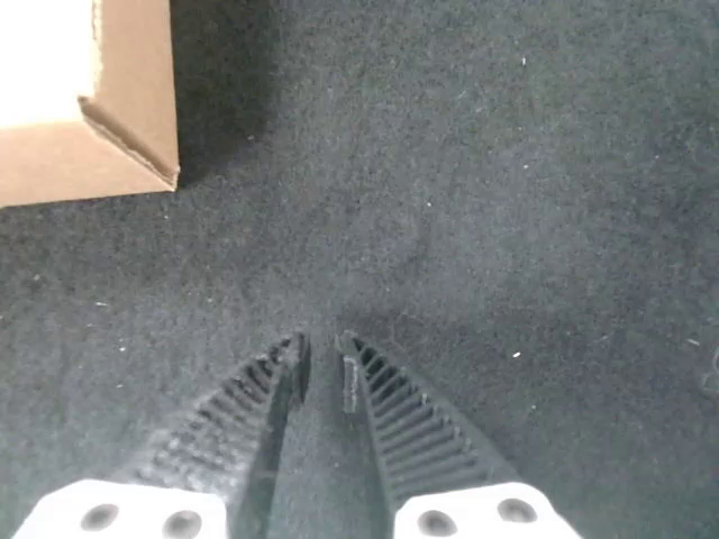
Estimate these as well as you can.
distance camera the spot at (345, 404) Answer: 12.4 cm.
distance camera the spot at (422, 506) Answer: 7.6 cm.
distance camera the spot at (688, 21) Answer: 15.0 cm.
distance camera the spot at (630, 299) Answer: 14.2 cm.
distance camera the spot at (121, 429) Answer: 14.1 cm.
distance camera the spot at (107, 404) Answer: 14.2 cm.
